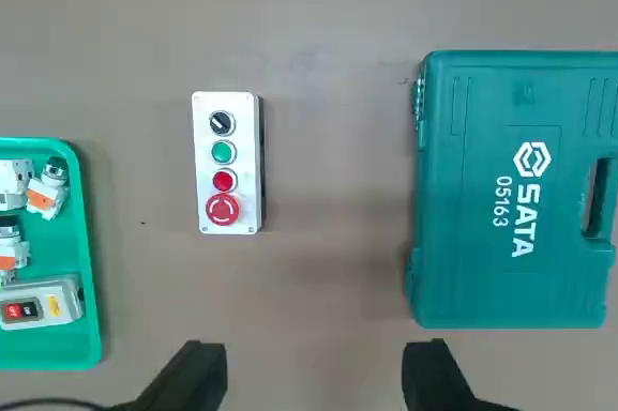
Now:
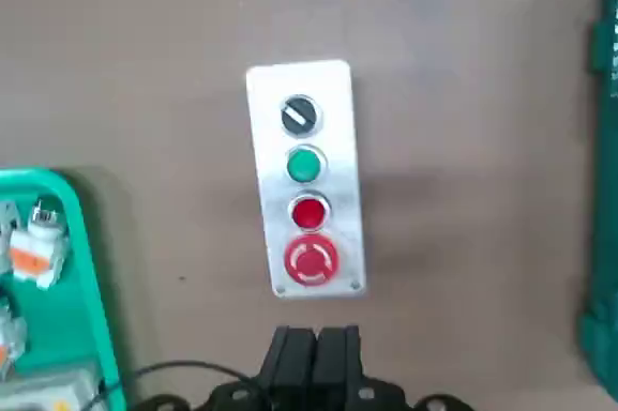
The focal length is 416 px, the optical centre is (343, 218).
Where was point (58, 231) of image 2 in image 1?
[62, 182]
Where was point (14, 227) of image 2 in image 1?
[30, 177]
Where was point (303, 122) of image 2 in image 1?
[221, 127]
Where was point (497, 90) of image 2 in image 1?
[355, 117]
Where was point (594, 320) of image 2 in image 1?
[408, 269]
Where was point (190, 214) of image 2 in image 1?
[152, 179]
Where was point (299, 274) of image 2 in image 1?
[214, 218]
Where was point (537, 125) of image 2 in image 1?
[379, 142]
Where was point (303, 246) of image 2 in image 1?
[218, 201]
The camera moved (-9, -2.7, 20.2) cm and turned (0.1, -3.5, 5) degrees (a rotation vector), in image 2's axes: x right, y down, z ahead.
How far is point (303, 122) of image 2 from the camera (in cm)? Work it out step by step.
Same point in image 1: (221, 127)
Lens distortion: small
With the camera's turn undone = (221, 127) rotated by (-0.1, 3.5, -5) degrees = (241, 139)
Parallax in x = 241 - 303 = -62 px
Pixels from centre = 241 - 343 = -102 px
Depth = (focal length * move right - pixels from centre * move ahead) / parallax = (416 * (-9) - (-102) * 20.2) / (-62) = (-3744 - (-2060.4)) / (-62) = -1683.6 / (-62) = 27.2 cm
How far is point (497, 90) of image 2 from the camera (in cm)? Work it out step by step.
Same point in image 1: (355, 117)
Lens distortion: small
With the camera's turn undone = (355, 117) rotated by (-0.1, 3.5, -5) degrees = (372, 116)
Parallax in x = 372 - 497 = -125 px
Pixels from centre = 372 - 343 = 29 px
Depth = (focal length * move right - pixels from centre * move ahead) / parallax = (416 * (-9) - 29 * 20.2) / (-125) = (-3744 - 585.8) / (-125) = -4329.8 / (-125) = 34.6 cm
